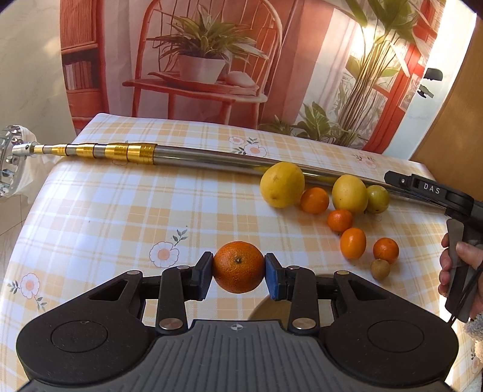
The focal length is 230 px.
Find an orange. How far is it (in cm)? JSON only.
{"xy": [238, 264], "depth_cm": 13.6}
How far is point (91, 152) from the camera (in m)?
0.279
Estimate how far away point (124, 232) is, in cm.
22.9
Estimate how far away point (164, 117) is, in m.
0.699
